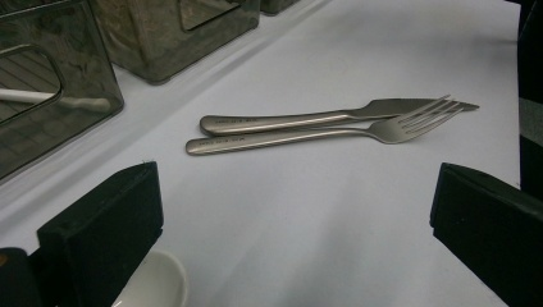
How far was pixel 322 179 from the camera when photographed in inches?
6.98

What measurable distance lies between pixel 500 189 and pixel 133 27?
0.216 metres

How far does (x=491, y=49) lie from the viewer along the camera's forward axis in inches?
12.71

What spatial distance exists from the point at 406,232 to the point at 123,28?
0.229 m

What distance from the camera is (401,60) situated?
290mm

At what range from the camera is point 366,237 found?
153 millimetres

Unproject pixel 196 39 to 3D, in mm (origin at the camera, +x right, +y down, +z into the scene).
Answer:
(-63, -96, 232)

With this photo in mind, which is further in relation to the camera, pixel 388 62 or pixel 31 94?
pixel 388 62

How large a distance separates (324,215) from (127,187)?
0.379 ft

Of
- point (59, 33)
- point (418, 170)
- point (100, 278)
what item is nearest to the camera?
point (100, 278)

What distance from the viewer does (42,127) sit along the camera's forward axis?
0.159 metres

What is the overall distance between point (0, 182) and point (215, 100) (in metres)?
0.138

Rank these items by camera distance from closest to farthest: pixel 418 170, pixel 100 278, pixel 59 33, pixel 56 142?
pixel 100 278
pixel 59 33
pixel 56 142
pixel 418 170

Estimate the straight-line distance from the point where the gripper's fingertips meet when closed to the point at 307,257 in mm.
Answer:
55

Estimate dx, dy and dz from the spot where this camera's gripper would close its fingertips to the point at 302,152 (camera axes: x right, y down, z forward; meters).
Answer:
(0.012, -0.008, 0.077)

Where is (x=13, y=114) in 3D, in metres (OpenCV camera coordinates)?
(-0.135, -0.021, 0.144)

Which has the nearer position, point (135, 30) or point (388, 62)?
point (135, 30)

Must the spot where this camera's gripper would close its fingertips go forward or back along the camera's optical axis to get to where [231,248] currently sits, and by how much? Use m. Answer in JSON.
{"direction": "forward", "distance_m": 0.029}

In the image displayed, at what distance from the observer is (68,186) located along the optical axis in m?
0.158

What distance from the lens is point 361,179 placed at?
0.591 feet

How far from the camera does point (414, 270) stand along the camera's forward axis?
14.3 cm

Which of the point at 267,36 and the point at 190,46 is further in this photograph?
the point at 267,36

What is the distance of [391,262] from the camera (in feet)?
0.475

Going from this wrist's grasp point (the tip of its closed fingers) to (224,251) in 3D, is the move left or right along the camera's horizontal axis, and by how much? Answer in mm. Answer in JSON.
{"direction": "left", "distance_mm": 33}

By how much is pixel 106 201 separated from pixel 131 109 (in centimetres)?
16.1

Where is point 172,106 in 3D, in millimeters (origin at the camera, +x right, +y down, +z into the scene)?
(-76, -36, 211)
